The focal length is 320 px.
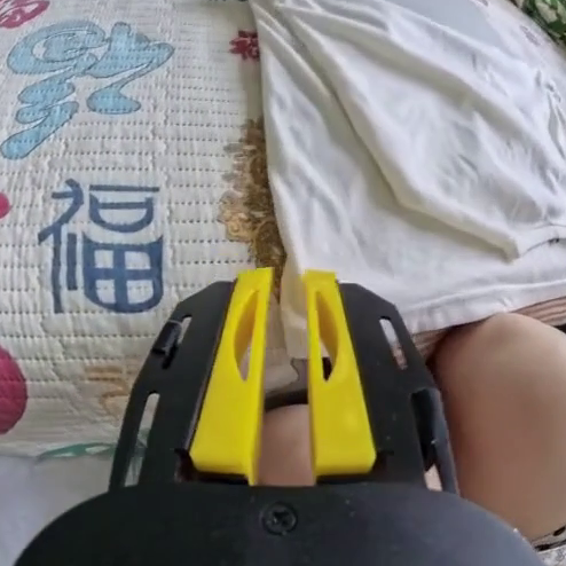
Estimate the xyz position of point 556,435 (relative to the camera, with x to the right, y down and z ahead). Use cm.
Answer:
(23.2, 13.4, 19.7)

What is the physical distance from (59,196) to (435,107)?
450 millimetres

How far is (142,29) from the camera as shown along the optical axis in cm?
29.8

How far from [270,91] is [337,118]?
0.075 meters

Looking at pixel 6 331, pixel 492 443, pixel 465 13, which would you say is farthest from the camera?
pixel 465 13

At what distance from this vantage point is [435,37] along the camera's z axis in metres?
0.412

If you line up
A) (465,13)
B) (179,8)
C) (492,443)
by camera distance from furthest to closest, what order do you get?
(465,13) → (179,8) → (492,443)

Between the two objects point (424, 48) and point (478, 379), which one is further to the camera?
point (424, 48)

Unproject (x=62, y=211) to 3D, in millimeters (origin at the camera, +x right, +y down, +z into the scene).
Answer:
(-180, -56, 223)

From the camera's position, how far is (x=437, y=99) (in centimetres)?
37.2

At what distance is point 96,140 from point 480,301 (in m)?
0.419

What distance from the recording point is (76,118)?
0.249 meters

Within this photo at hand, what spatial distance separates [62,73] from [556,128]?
88.0 cm

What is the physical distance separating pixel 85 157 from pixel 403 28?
496mm

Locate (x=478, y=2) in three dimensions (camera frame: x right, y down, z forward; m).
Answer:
(0.612, -0.868, 0.650)

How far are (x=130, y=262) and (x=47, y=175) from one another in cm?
11.5

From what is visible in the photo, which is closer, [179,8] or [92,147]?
[92,147]

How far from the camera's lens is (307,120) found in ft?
0.972

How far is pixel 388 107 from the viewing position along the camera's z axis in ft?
1.102

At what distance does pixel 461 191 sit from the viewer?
13.30 inches

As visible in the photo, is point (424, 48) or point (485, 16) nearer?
point (424, 48)

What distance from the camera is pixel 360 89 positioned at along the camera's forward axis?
329 millimetres

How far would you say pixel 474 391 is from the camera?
0.890 ft
